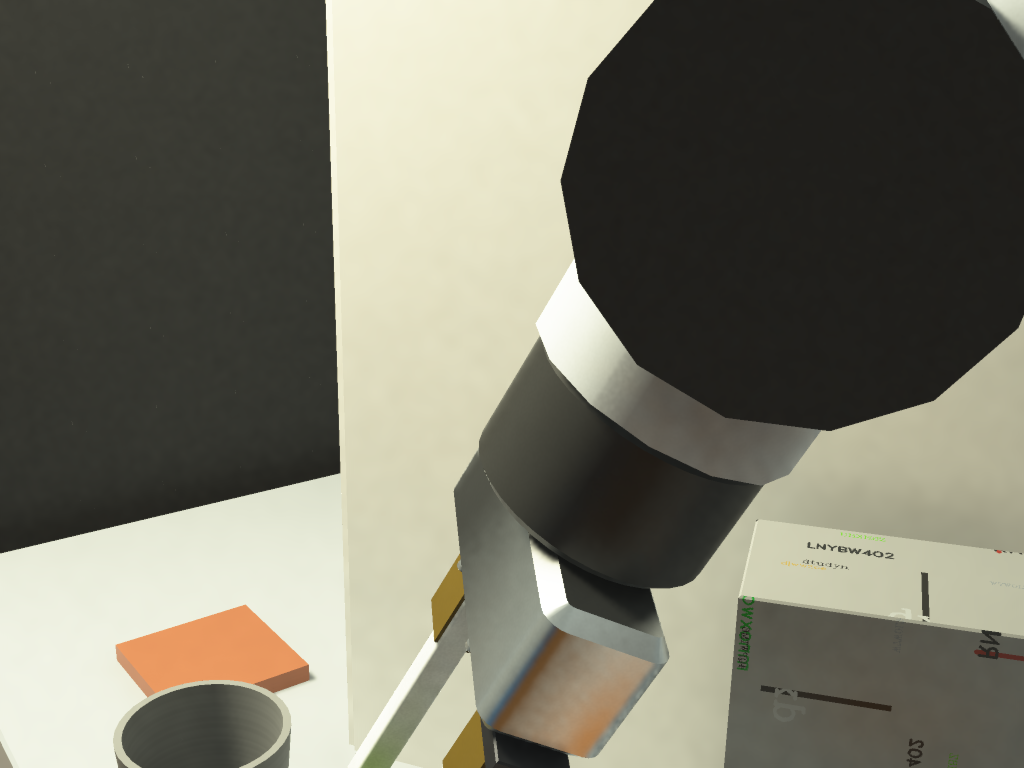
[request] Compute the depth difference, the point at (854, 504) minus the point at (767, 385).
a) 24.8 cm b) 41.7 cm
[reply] a) 24.8 cm
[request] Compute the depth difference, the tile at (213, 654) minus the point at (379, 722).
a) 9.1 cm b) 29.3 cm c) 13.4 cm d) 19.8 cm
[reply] b) 29.3 cm
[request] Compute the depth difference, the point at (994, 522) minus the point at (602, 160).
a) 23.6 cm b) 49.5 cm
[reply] a) 23.6 cm
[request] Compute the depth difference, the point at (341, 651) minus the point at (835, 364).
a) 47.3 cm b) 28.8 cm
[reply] a) 47.3 cm
